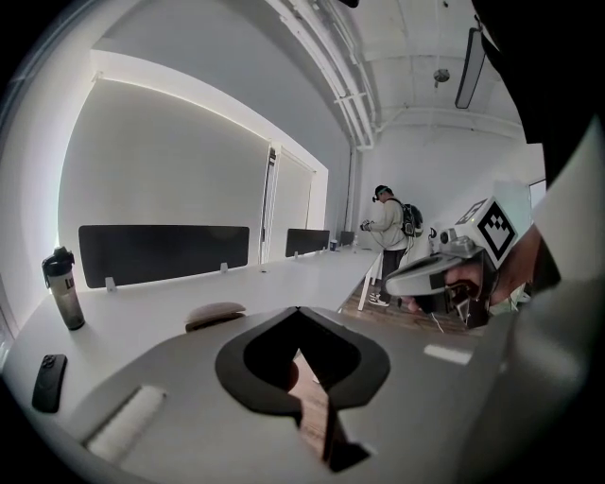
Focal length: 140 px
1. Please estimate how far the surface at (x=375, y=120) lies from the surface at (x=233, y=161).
Approximately 3427 millimetres.
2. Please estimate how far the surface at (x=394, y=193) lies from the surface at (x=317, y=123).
Approximately 2194 millimetres.
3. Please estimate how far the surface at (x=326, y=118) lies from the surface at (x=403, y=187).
Approximately 2086 millimetres.
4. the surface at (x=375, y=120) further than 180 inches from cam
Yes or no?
no
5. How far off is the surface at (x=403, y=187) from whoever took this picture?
I'd estimate 2533 millimetres.
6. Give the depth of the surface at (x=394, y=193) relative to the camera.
Its depth is about 2640 millimetres.
